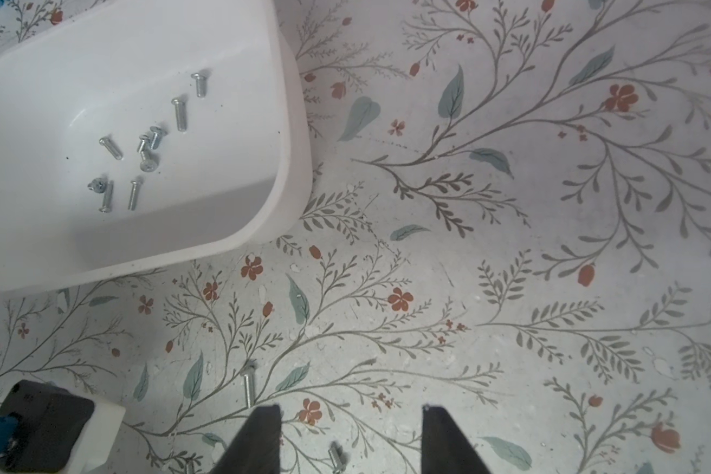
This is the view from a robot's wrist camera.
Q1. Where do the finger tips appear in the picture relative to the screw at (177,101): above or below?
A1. In the picture, the finger tips are below the screw at (177,101).

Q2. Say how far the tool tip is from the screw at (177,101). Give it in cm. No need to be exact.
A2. It measures 26 centimetres.

